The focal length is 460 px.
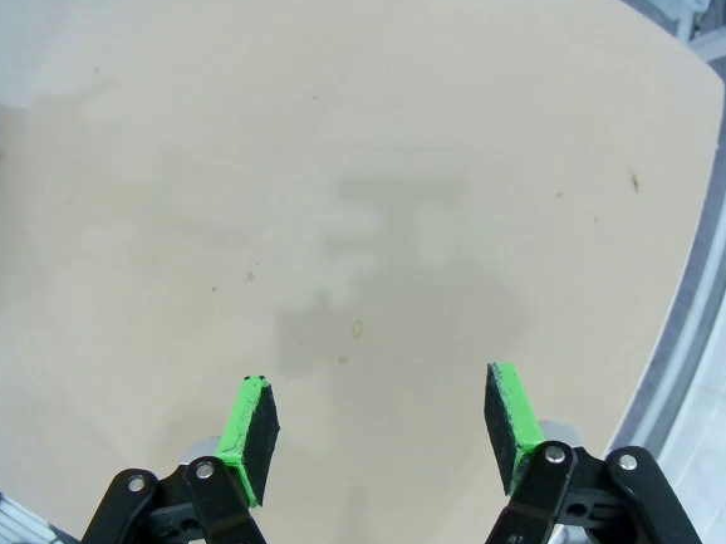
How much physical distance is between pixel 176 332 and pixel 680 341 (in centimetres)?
126.7

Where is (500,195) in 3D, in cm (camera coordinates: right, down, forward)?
(9.3, -5.2, 29.5)

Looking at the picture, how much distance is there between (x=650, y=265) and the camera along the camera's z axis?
0.31 m

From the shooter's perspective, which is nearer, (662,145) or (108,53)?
(108,53)

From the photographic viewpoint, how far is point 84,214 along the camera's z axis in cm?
28.0

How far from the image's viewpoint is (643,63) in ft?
0.94

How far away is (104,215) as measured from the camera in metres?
0.28

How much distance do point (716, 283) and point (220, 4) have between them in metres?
1.38

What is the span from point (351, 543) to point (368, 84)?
0.34 metres

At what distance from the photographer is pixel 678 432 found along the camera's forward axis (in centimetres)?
97.0

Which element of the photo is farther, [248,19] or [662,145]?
[662,145]

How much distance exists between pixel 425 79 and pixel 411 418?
235mm

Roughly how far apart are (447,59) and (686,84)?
21.3 cm

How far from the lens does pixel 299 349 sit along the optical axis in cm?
30.0

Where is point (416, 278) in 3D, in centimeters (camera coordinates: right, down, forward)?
(3.5, 0.4, 29.9)

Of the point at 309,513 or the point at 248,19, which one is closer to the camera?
the point at 248,19

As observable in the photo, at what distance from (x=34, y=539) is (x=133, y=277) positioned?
33.9 centimetres

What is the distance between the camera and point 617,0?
27.8 centimetres

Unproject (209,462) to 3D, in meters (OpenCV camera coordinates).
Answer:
(-0.039, 0.047, 0.102)

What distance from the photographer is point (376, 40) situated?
0.28 meters

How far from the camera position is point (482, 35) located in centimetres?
28.1
